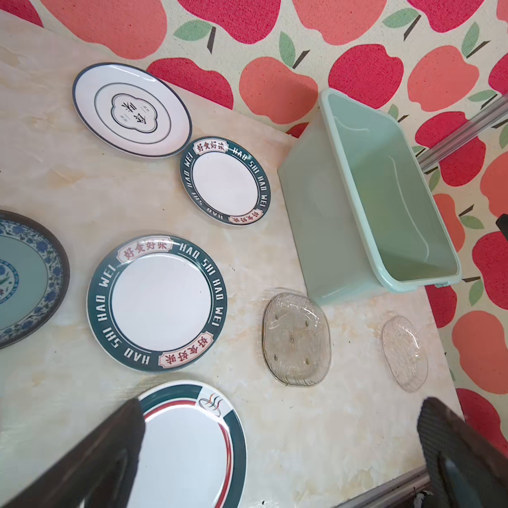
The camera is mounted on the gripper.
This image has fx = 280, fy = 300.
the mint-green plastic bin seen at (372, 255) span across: 30 cm.
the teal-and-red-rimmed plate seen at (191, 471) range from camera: 35 cm.
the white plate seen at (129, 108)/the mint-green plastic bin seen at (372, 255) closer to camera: The mint-green plastic bin.
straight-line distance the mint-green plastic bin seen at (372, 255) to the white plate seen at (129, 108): 46 cm.
